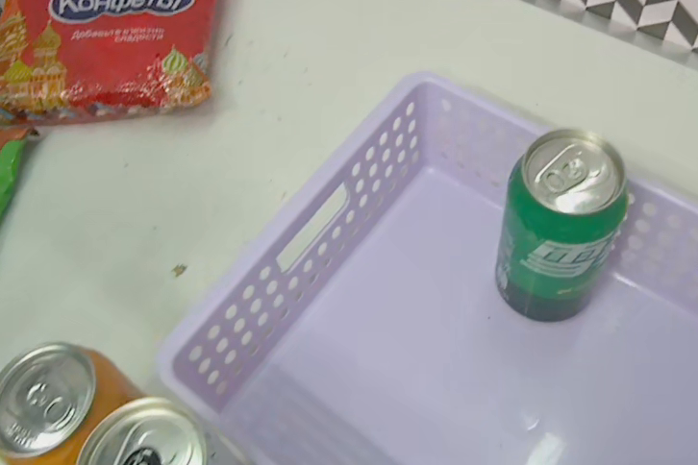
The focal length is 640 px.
Prompt: In this photo, which edge of the orange can @ (62, 386) faces toward the green-and-gold can @ (568, 186): left or right?
Response: right

Prompt: With image x growing to the right, if the target is the green-and-gold can @ (568, 186) and the gripper is at the orange can @ (62, 386), is the error (target x minus gripper x) positive or negative?
Response: positive

Prompt: Cropping in from just one edge, from which edge, bottom or top, would the orange can @ (62, 386) survive longer than the green-and-gold can @ (568, 186)?
Response: top

